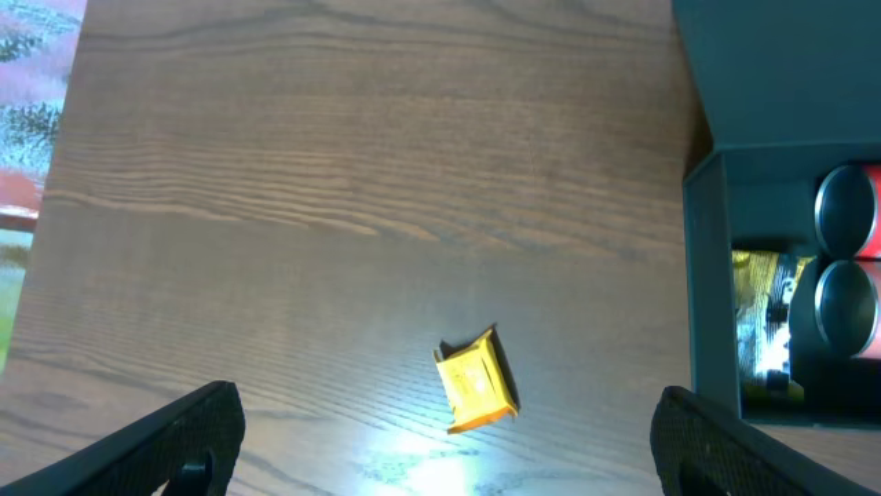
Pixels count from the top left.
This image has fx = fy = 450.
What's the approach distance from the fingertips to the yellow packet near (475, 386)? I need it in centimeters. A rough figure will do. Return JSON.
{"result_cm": 21}
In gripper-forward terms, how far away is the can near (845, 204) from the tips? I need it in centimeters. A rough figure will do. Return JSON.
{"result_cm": 23}
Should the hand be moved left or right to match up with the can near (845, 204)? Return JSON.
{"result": "right"}
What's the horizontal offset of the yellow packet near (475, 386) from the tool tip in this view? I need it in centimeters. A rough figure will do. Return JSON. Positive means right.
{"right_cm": 3}
